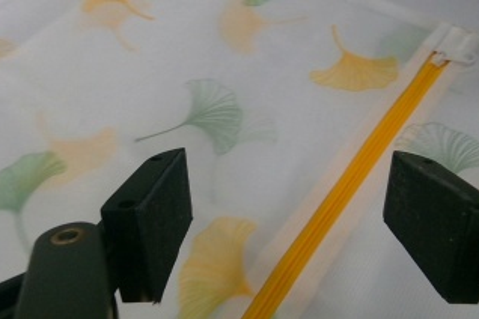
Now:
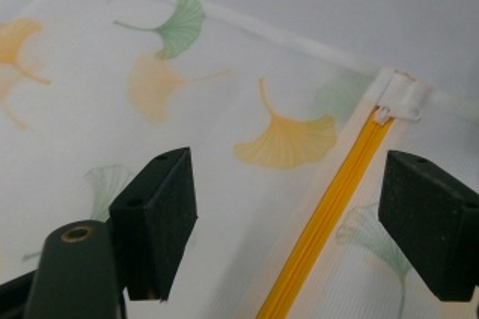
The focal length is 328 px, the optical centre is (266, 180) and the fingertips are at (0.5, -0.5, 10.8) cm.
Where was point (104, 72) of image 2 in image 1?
[199, 13]
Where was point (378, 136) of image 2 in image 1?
[434, 75]
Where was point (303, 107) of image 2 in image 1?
[370, 48]
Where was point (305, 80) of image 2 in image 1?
[371, 29]
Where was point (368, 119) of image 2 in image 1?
[426, 61]
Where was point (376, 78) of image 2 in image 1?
[434, 31]
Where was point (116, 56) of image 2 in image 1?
[209, 2]
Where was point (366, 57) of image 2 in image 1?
[428, 14]
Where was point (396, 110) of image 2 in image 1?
[452, 55]
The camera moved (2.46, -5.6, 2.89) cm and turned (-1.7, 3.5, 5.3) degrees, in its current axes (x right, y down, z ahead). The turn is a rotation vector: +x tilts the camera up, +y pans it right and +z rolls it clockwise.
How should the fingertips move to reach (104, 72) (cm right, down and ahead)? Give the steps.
In image 1: (199, 13)
Lens distortion: small
Without the rotation = (199, 13) rotated by (1.7, -3.5, -5.3) degrees = (160, 6)
Shift in y = 6 - 72 = -66 px
Pixels from centre = 6 - 180 = -174 px
Depth = (focal length * move down - pixels from centre * move ahead) / shift = (328 * (-5.6) - (-174) * 2.89) / (-66) = (-1836.8 - (-502.86)) / (-66) = -1333.94 / (-66) = 20.2 cm
Right of the camera = (x - centre x) * depth / focal length = (104 - 266) * 20.2 / 328 = -10.0 cm
Down from the camera = (y - centre y) * depth / focal length = (72 - 180) * 20.2 / 328 = -6.7 cm
Offset = (right, down, depth) - fingertips = (-10.0, -6.7, 20.2) - (0.5, -0.5, 10.8) = (-10.5, -6.2, 9.4) cm
Between the fingers? no
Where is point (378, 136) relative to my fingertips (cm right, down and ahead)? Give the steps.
In image 1: (434, 75)
Lens distortion: small
Without the rotation = (434, 75) rotated by (1.7, -3.5, -5.3) degrees = (401, 53)
Shift in y = 53 - 136 = -83 px
Pixels from centre = 53 - 180 = -127 px
Depth = (focal length * move down - pixels from centre * move ahead) / shift = (328 * (-5.6) - (-127) * 2.89) / (-83) = (-1836.8 - (-367.03)) / (-83) = -1469.77 / (-83) = 17.7 cm
Right of the camera = (x - centre x) * depth / focal length = (378 - 266) * 17.7 / 328 = 6.0 cm
Down from the camera = (y - centre y) * depth / focal length = (136 - 180) * 17.7 / 328 = -2.4 cm
Offset = (right, down, depth) - fingertips = (6.0, -2.4, 17.7) - (0.5, -0.5, 10.8) = (5.5, -1.9, 6.9) cm
Between the fingers? no
